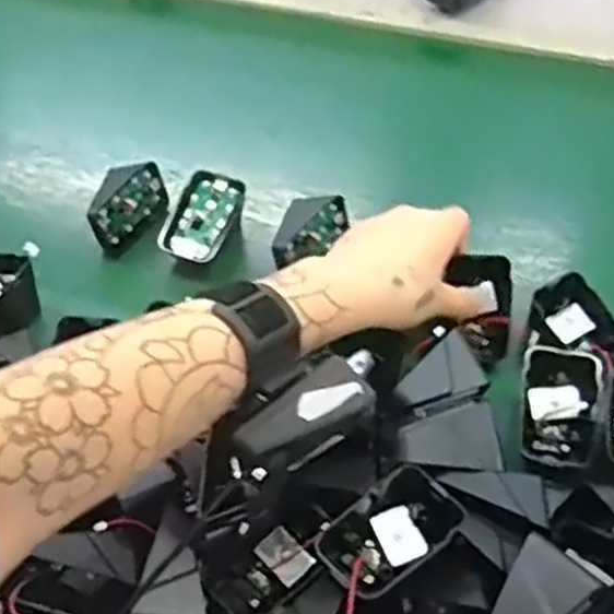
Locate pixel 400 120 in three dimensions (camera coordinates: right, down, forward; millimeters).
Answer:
(97, -193, 858)

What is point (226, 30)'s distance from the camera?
866mm

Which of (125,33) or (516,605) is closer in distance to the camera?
(516,605)

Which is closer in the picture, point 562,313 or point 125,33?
point 562,313

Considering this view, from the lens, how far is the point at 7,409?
0.302 metres

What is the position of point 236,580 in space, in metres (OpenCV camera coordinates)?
(-0.037, 0.143, 0.418)

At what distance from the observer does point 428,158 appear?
0.866 metres

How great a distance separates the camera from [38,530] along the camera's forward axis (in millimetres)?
312

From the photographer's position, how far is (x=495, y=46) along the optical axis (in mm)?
813

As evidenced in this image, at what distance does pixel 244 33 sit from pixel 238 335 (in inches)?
22.30

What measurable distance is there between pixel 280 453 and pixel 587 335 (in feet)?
0.837

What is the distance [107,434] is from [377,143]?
2.004ft

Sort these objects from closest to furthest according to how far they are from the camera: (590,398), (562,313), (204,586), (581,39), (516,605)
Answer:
(516,605)
(204,586)
(590,398)
(562,313)
(581,39)

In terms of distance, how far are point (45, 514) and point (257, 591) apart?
0.146 meters

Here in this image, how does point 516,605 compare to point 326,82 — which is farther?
point 326,82

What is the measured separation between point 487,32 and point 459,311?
16.41 inches

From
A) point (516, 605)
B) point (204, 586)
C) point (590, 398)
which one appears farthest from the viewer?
point (590, 398)

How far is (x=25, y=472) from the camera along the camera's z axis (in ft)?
0.982

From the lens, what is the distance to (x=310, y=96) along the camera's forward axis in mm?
863

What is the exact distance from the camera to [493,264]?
53.8 cm

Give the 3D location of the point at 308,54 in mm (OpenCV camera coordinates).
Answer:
(2, -259, 851)

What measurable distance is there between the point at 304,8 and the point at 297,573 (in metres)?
0.606

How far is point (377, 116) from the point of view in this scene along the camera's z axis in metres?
0.861
